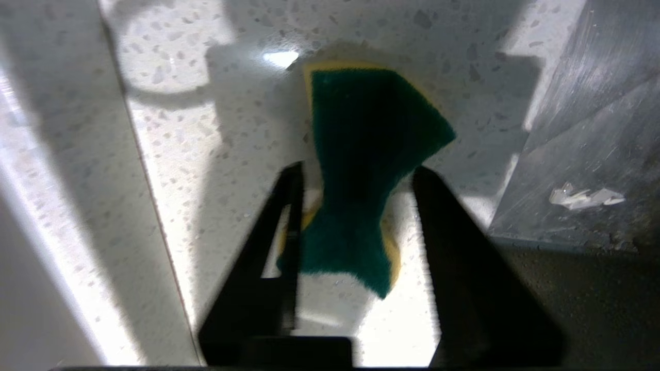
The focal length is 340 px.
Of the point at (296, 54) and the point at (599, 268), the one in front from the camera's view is the point at (296, 54).
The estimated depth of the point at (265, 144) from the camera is 13 cm.
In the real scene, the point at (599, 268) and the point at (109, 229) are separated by 50 cm, point to point.
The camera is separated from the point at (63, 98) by 11 cm.
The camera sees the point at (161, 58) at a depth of 12 cm.
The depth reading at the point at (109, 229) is 13 cm.
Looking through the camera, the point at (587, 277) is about 39 cm away.
